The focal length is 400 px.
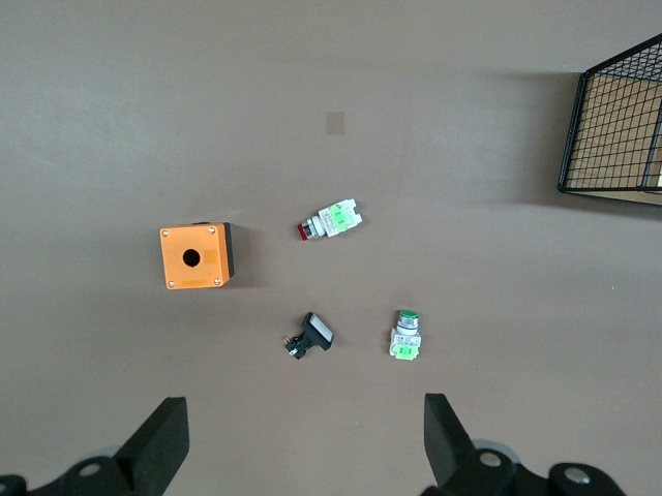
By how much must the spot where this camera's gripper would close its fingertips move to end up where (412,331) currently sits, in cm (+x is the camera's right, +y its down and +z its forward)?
(11.7, 4.6, 38.4)

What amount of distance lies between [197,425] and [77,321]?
22.9cm

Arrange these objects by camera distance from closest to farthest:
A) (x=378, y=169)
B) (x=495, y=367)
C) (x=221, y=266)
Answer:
(x=221, y=266)
(x=378, y=169)
(x=495, y=367)

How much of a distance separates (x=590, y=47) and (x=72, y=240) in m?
0.741

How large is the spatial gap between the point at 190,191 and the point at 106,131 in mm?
135

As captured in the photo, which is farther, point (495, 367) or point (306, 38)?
point (495, 367)

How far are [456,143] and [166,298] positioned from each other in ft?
1.493

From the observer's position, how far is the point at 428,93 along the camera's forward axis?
1.725 ft

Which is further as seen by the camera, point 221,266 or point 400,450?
point 400,450

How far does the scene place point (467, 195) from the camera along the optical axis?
547mm

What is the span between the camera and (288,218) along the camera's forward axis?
549 mm

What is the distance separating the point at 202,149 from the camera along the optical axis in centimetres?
53.3

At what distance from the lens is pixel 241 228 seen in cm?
55.1

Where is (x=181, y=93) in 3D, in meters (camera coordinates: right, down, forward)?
(-0.200, -0.208, 0.522)

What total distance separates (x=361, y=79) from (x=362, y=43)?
1.71 inches

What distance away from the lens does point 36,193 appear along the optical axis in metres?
0.539

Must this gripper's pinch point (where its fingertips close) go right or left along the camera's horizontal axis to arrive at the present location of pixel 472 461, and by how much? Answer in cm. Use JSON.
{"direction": "right", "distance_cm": 4.7}

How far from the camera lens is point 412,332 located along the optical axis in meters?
0.549

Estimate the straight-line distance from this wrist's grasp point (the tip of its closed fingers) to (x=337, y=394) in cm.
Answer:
45.2

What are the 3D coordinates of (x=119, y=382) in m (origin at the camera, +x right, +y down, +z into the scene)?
(-0.315, 0.192, 0.584)

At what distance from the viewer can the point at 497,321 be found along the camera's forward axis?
1.891 feet

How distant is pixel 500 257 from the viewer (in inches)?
22.11

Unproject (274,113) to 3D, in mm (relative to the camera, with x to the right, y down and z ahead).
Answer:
(-78, -184, 527)

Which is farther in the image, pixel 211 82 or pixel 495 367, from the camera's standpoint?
pixel 495 367

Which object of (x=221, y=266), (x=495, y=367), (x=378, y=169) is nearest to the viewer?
(x=221, y=266)

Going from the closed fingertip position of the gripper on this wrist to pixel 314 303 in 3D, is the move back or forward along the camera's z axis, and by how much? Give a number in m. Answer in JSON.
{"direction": "forward", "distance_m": 0.404}

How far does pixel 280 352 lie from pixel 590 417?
0.477 metres
